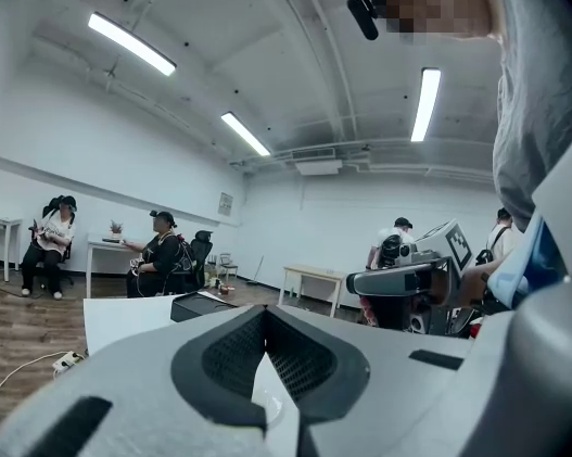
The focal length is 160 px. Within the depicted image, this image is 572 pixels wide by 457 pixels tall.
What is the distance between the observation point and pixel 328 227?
346.6 centimetres

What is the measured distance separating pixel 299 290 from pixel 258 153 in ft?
10.35

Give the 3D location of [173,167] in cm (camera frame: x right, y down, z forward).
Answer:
(-211.2, -116.8, 255.5)

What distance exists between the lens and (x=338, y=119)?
97.22 inches

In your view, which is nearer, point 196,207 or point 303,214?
point 196,207

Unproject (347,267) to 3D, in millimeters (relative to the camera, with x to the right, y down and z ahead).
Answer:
(1226, 766, 3161)

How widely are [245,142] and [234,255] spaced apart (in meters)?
2.87

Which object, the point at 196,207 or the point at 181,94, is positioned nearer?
the point at 181,94

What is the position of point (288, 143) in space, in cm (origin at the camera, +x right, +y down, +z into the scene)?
(8.3, -188.5, 342.4)

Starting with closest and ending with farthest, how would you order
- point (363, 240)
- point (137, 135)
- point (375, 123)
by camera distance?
1. point (137, 135)
2. point (375, 123)
3. point (363, 240)

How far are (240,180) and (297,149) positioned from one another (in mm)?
2041

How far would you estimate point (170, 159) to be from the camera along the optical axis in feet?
8.13

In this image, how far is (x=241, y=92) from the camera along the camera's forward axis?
2.06 metres

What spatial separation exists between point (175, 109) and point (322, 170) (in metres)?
3.03

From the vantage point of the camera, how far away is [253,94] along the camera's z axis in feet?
6.93

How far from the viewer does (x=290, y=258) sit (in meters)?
3.66

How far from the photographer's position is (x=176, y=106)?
2.01 meters

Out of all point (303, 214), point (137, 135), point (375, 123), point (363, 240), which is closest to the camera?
point (137, 135)

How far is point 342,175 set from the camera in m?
3.53

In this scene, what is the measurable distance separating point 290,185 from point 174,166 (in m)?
2.64

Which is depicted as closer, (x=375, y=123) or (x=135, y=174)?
(x=135, y=174)

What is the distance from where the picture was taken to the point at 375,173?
3.26 metres

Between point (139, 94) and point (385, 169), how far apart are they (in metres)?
4.25
